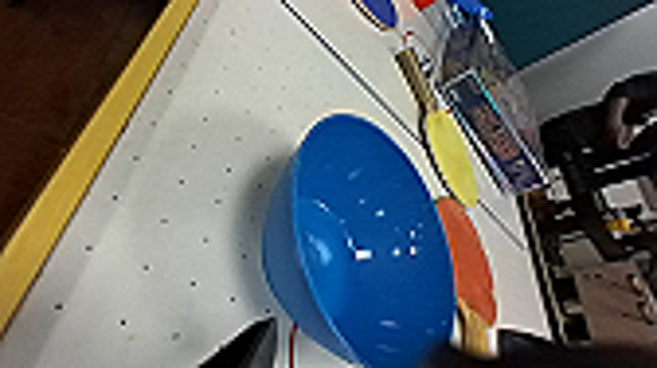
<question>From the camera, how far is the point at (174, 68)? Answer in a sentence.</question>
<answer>Measured from the camera, the point at (174, 68) is 22.2 cm away.</answer>
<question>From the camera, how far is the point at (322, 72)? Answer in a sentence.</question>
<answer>Measured from the camera, the point at (322, 72) is 35.7 cm away.</answer>
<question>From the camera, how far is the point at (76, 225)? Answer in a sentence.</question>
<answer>Measured from the camera, the point at (76, 225) is 15.5 cm away.</answer>
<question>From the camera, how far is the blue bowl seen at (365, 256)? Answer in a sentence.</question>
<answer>Measured from the camera, the blue bowl seen at (365, 256) is 27.7 cm away.</answer>
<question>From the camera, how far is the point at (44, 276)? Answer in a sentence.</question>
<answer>Measured from the camera, the point at (44, 276) is 14.1 cm away.</answer>
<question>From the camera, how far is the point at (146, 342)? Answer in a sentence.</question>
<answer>Measured from the camera, the point at (146, 342) is 16.0 cm away.</answer>
